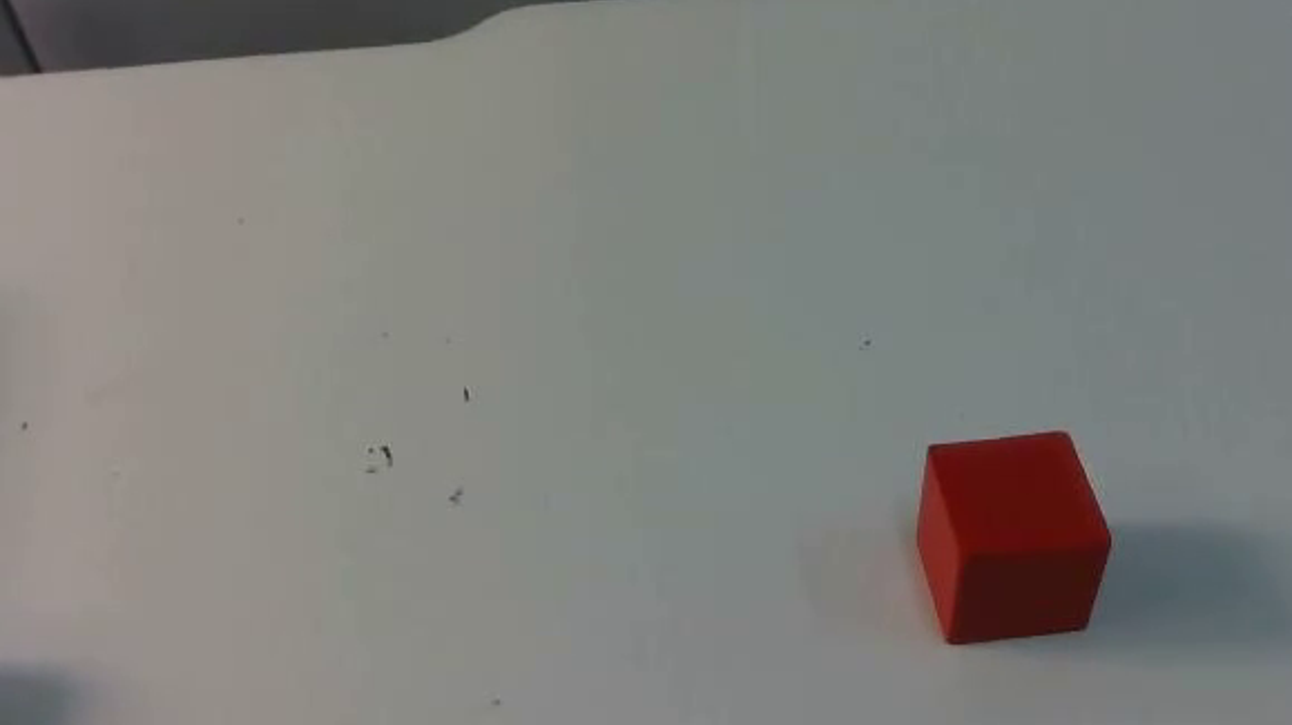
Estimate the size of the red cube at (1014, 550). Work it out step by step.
Actual size ≈ 6.8 cm
Opposite edges: (1002, 437), (1024, 636)
Size in pixels = √((1024 − 1002)² + (636 − 437)²) = 200 px
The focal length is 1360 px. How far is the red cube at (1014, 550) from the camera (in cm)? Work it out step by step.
Depth = focal length × actual size / size in pixels = 1360 × 6.8 / 200 = 46.2 cm
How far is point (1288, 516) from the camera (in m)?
0.496
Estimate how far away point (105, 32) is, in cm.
76.9
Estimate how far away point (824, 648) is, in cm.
46.5
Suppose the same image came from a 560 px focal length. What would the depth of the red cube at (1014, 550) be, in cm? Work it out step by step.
Depth = focal length × actual size / size in pixels = 560 × 6.8 / 200 = 19.0 cm
